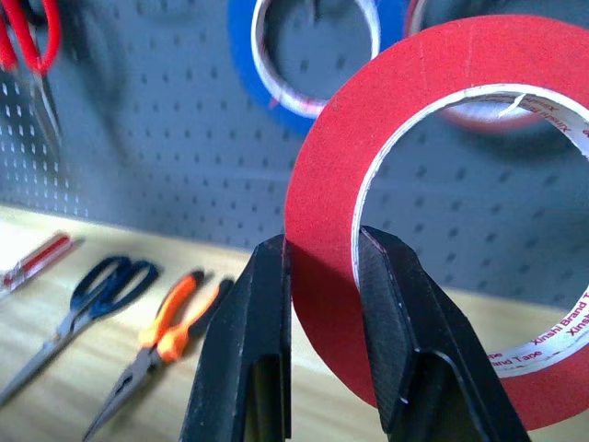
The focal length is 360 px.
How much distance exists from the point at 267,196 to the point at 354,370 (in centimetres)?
23.8

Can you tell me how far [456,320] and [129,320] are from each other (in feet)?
1.085

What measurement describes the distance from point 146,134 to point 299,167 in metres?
0.298

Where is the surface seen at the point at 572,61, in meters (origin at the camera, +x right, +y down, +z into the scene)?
(0.071, -0.040, 0.090)

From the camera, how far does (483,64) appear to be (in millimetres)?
91

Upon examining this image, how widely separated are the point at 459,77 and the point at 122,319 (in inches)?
13.41

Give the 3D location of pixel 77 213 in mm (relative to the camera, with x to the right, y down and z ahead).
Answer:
(-294, -10, 498)

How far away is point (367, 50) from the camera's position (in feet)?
0.731

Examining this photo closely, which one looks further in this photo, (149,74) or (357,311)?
(149,74)

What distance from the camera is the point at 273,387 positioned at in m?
0.060

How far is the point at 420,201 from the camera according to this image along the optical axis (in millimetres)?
268

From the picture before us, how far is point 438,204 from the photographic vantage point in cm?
26.3

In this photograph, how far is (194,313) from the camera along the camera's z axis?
0.322 metres

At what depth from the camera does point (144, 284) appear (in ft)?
1.192

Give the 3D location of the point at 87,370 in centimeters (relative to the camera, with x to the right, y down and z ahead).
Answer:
(-16.7, 12.5, 29.6)

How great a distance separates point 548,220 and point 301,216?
0.708ft

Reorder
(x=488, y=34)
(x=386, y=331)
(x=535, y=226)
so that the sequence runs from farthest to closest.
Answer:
(x=535, y=226), (x=488, y=34), (x=386, y=331)

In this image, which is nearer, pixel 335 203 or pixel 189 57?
pixel 335 203

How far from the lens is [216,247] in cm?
39.0

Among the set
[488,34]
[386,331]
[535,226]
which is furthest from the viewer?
[535,226]

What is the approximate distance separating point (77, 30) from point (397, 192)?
0.302m

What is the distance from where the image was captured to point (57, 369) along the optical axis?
0.304m

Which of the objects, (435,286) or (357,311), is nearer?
(435,286)
